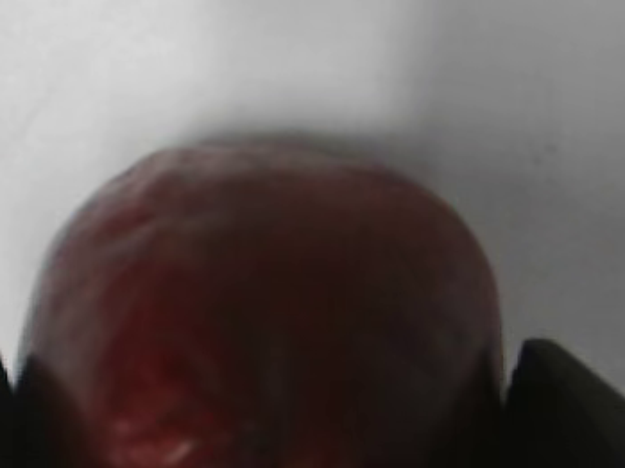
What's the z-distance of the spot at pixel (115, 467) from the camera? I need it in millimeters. 86 millimeters
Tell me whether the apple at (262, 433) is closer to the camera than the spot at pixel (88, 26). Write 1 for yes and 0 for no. 1
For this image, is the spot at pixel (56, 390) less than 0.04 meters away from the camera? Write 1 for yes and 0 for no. 0
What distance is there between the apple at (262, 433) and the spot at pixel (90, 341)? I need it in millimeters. 22 millimeters
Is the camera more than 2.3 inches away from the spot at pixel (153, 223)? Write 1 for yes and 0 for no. 1
